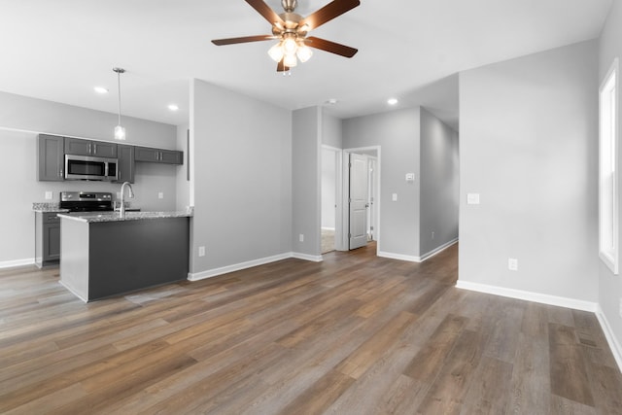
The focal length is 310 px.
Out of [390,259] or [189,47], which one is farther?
[390,259]

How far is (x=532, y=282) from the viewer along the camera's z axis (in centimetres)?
336

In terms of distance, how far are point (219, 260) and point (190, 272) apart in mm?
430

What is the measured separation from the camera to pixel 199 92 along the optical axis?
4090 mm

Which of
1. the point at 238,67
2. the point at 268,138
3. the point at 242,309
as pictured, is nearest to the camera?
the point at 242,309

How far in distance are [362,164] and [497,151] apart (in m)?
3.47

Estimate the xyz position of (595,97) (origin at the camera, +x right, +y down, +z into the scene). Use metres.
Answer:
(2.79, -1.08, 3.00)

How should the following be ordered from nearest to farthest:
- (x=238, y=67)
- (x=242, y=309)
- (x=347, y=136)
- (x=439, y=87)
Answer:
(x=242, y=309) → (x=238, y=67) → (x=439, y=87) → (x=347, y=136)

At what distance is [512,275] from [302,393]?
290 centimetres

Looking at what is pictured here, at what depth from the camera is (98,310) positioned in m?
3.03

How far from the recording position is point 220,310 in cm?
306

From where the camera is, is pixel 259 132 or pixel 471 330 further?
pixel 259 132

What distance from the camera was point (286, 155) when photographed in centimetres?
555

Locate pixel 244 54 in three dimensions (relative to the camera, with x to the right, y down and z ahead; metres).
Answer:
(-0.73, -1.66, 3.34)

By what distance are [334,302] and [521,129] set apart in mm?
2796

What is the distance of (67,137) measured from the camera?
508cm

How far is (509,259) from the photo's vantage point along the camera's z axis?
137 inches

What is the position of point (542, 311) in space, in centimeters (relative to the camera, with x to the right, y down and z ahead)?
(231, 104, 305)

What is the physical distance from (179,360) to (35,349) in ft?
3.71

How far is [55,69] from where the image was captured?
3.78 metres

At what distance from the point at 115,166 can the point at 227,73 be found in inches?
128

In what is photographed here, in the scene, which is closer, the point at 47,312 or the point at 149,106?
the point at 47,312

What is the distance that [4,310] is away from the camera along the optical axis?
3004 millimetres
